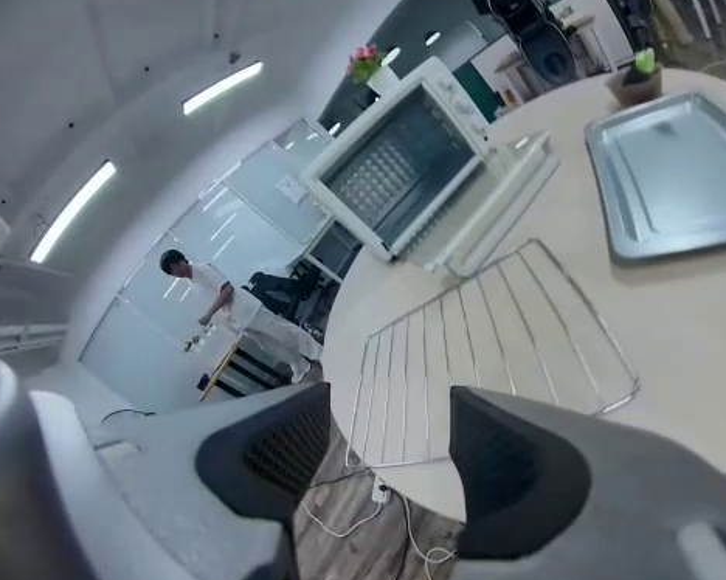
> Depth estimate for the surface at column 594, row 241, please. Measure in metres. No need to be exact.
About 0.17 metres.
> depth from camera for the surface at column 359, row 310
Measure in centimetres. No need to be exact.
Its depth is about 53 centimetres.
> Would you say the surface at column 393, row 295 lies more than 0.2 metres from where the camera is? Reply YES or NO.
YES
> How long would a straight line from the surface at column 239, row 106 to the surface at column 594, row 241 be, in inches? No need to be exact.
Close to 194 inches.
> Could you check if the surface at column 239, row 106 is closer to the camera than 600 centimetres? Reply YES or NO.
YES
